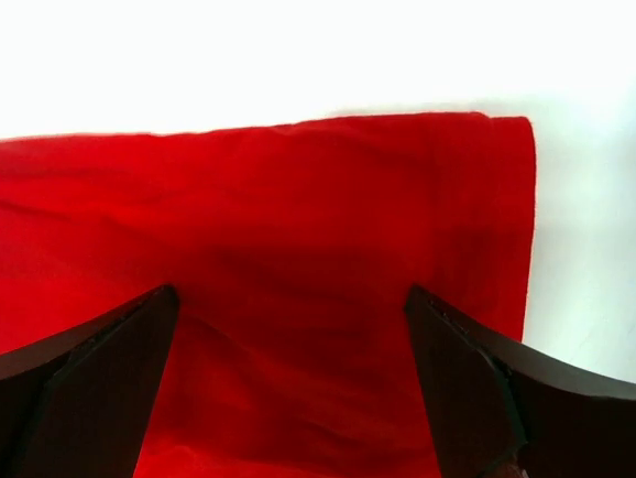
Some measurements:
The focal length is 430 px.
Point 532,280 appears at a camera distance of 5.9 inches.
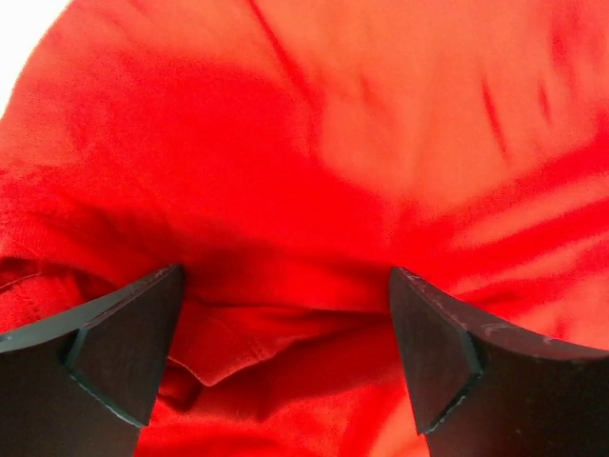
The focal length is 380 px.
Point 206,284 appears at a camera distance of 5.9 inches.
